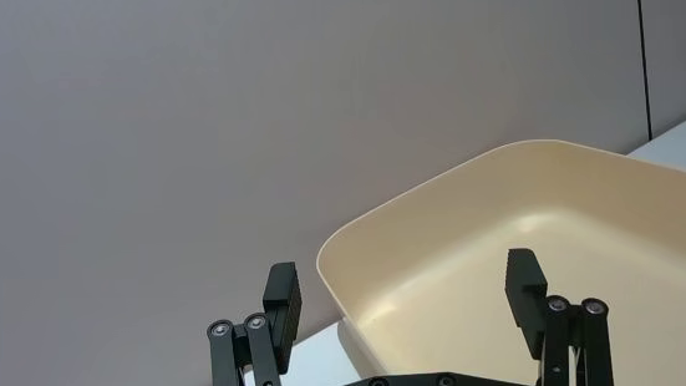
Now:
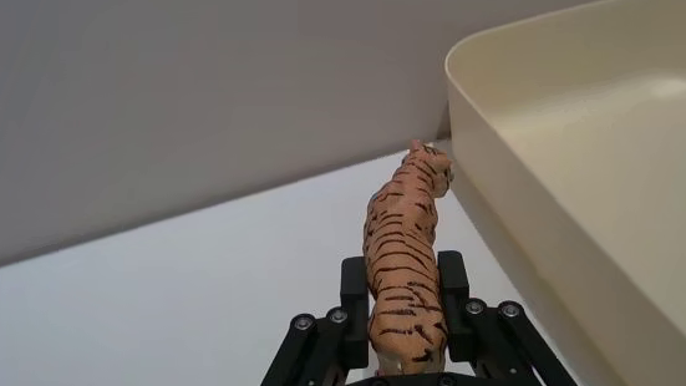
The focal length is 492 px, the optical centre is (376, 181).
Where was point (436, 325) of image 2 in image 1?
out of view
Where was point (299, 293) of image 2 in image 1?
out of view
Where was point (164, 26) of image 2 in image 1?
[45, 281]
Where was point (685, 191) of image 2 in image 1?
hidden
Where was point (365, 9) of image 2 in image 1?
[218, 222]
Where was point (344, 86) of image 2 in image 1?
[219, 286]
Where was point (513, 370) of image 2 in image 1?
on the gripper
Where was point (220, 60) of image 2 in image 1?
[101, 294]
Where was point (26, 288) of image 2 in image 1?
out of view
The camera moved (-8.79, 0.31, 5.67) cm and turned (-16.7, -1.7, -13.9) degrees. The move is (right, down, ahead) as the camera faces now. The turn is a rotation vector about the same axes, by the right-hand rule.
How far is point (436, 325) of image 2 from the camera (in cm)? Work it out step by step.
In image 1: out of view, so can't triangulate
Estimated depth ≈ 14.8 cm
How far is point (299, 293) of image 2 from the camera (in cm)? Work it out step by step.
In image 1: out of view, so can't triangulate
Estimated depth ≈ 27.2 cm
